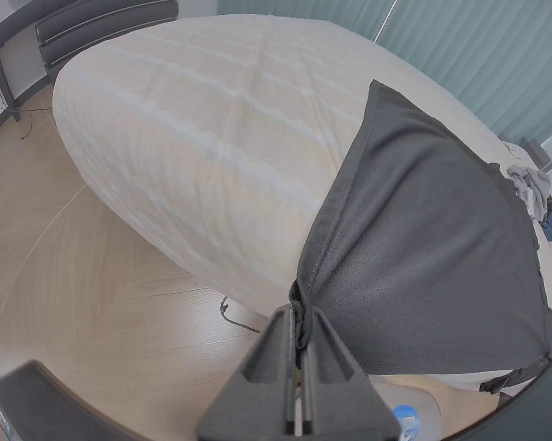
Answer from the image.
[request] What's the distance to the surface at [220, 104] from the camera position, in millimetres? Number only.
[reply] 174
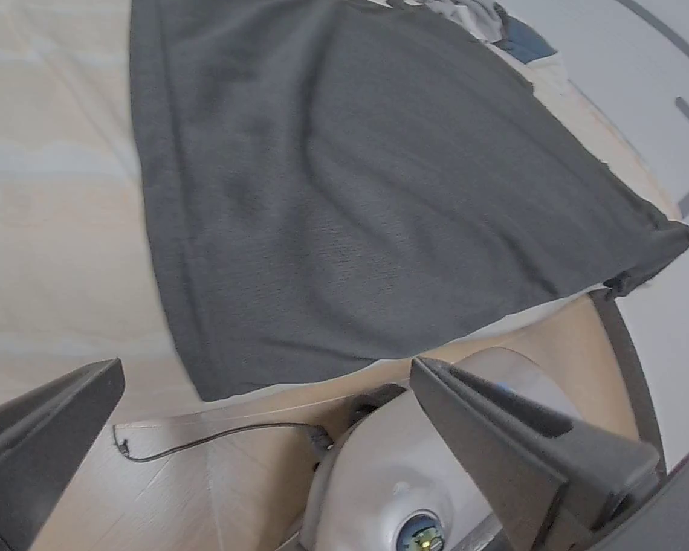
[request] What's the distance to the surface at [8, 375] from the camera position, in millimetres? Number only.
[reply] 90
